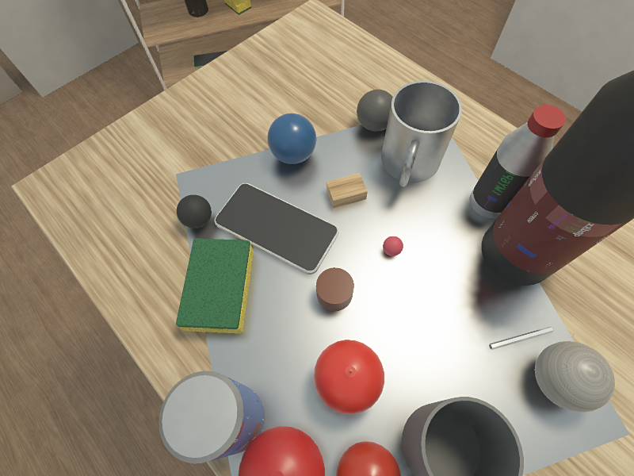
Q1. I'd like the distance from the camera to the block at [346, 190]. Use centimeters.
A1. 50.9 centimetres

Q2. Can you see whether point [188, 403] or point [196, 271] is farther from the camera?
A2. point [196, 271]

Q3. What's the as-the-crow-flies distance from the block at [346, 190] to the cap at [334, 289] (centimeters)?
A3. 13.9 centimetres

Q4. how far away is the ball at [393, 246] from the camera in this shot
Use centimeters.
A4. 46.7 centimetres

